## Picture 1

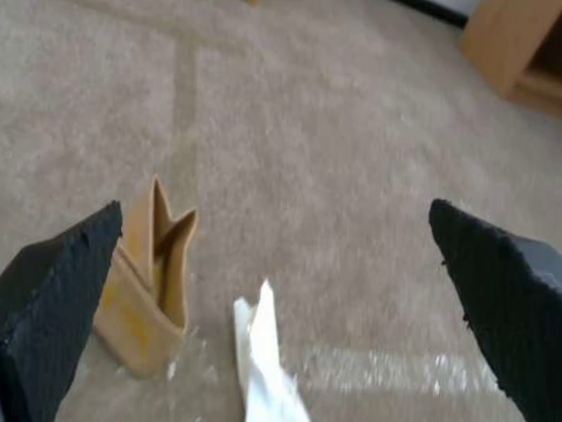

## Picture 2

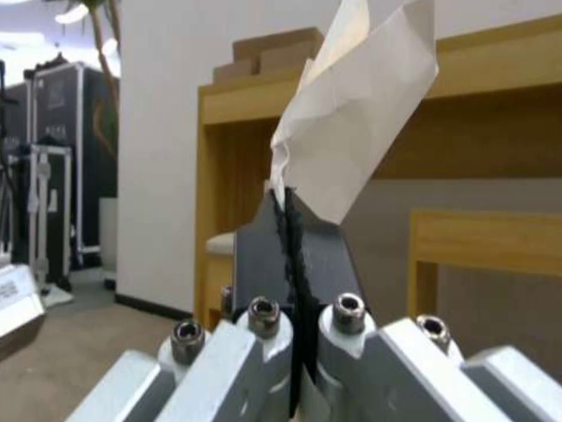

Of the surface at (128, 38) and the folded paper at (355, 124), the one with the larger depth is the surface at (128, 38).
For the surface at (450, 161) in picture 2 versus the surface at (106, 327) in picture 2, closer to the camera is the surface at (450, 161) in picture 2.
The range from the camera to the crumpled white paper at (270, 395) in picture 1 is 38.2 cm.
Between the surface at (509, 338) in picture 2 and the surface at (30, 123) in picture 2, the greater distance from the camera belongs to the surface at (30, 123) in picture 2.
